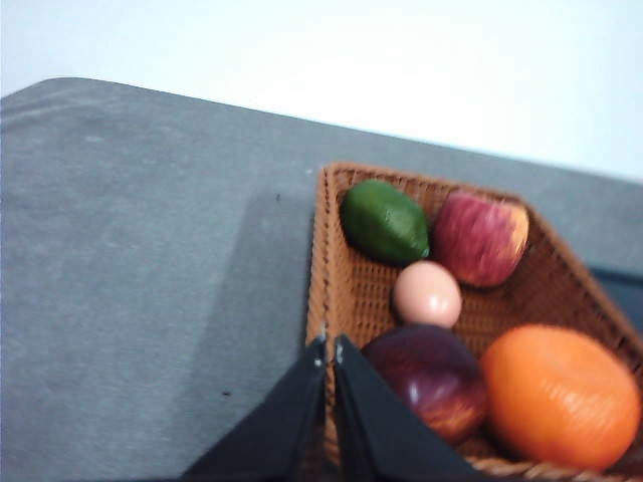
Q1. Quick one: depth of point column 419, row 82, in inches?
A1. Roughly 27.2 inches.

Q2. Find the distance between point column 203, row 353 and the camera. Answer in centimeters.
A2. Roughly 27.8 centimeters.

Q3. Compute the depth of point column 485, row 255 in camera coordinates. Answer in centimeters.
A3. Roughly 34.1 centimeters.

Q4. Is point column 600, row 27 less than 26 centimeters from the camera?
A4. No.

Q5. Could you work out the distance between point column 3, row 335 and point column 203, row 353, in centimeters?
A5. Roughly 11.1 centimeters.

